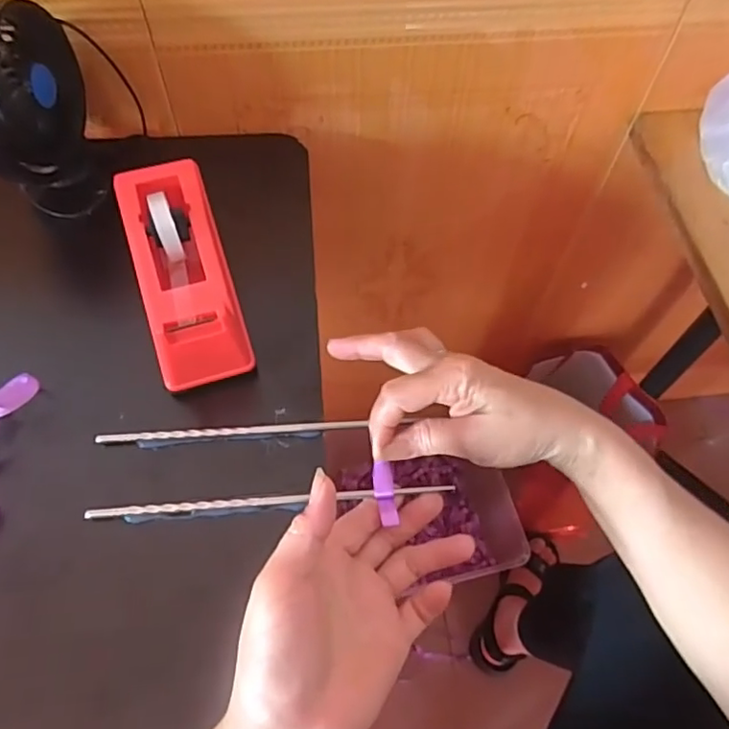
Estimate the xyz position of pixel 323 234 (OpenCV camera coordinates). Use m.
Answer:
(-0.049, -0.156, 0.707)

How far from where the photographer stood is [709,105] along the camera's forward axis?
56.3cm

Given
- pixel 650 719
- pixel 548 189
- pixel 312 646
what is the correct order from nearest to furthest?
1. pixel 312 646
2. pixel 650 719
3. pixel 548 189

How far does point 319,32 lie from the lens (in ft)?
1.61

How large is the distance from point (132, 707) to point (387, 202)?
1.754 ft

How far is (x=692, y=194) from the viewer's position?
0.54m

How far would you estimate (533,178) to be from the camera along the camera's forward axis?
0.67m

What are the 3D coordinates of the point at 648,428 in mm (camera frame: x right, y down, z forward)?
(457, 102, 948)

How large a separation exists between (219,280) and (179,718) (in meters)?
0.25

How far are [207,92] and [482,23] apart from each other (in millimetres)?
248

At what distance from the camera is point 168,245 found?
1.270ft

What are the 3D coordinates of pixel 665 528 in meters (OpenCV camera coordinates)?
(0.170, 0.092, 0.333)

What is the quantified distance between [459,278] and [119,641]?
615 millimetres

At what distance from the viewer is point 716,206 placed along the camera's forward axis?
21.12 inches

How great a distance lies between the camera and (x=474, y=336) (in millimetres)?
942

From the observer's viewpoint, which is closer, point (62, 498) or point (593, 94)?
point (62, 498)

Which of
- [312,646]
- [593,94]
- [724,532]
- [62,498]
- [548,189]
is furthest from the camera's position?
[548,189]

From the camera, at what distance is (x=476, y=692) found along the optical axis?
1031mm

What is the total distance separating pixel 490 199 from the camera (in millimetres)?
683

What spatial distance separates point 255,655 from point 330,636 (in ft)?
0.12

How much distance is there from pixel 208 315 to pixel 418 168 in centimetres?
36.4

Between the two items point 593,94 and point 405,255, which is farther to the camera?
point 405,255

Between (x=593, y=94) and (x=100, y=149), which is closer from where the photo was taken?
(x=100, y=149)
